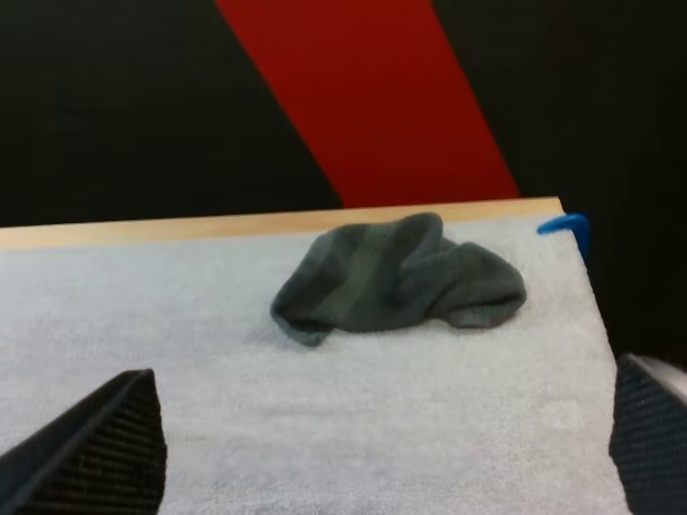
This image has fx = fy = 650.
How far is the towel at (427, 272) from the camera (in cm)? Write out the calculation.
Physical span: about 22.3 cm
Edge pixels: (281, 289), (509, 264)
Span in pixels = sqrt((509 - 281)^2 + (289 - 264)^2) = 229 px
Depth = focal length * physical span / span in pixels = 650 * 22.3 / 229 = 63.3 cm
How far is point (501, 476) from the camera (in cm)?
49.9
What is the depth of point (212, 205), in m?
1.050
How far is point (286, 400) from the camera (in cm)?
58.1
